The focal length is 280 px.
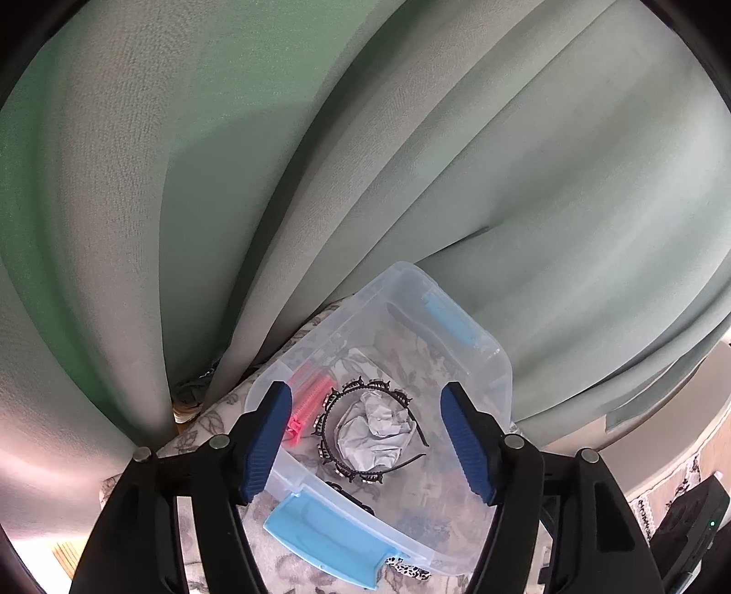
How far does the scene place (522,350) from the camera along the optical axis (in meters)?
0.453

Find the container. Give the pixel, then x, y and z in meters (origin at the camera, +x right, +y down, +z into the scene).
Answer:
(498, 361), at (0.180, 0.064, 0.346)

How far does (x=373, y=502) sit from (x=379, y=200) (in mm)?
356

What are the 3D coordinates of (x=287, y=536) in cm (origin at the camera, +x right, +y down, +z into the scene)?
(-4.5, 13.1, 12.3)

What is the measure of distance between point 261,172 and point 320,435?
0.939ft

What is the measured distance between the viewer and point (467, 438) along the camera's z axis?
8.4 cm

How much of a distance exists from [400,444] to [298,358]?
18.8 centimetres

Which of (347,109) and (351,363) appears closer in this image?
(347,109)

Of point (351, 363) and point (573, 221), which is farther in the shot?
point (351, 363)

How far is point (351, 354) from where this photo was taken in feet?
1.425

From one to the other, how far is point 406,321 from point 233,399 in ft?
0.827

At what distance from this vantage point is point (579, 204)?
0.272m

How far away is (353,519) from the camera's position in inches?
5.00

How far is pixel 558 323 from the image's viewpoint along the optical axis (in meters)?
0.393

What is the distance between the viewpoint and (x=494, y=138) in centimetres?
27.6

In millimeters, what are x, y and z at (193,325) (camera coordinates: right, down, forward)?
(-244, 16, 350)

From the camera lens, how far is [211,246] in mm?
266

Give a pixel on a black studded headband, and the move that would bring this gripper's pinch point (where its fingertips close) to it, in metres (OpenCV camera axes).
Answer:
(326, 411), offset (-0.044, 0.079, 0.183)

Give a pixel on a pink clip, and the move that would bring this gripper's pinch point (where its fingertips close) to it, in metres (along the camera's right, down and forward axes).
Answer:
(305, 402), offset (-0.069, 0.069, 0.184)

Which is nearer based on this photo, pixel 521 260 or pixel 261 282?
pixel 261 282
